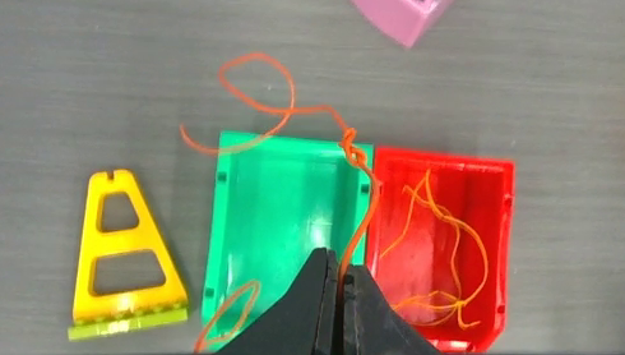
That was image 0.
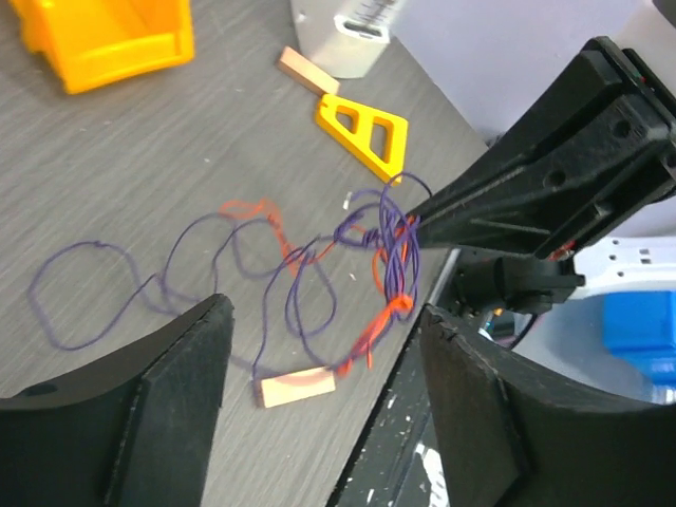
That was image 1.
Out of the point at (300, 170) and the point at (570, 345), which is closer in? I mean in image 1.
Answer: the point at (300, 170)
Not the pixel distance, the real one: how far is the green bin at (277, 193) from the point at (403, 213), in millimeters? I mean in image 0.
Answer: roughly 118 millimeters
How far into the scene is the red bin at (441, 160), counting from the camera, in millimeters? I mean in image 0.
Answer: roughly 442 millimeters
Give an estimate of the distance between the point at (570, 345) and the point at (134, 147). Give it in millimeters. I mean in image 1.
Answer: roughly 669 millimeters
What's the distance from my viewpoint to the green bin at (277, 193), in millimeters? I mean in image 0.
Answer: roughly 506 millimeters
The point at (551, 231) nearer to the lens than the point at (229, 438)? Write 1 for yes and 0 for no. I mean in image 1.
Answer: 1
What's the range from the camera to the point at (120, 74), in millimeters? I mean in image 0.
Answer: roughly 505 millimeters
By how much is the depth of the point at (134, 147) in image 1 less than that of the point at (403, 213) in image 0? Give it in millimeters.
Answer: 103 millimeters
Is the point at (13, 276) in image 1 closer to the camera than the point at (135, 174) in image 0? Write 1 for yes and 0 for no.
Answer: 1
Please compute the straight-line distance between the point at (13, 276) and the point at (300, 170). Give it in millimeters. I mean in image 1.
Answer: roughly 284 millimeters
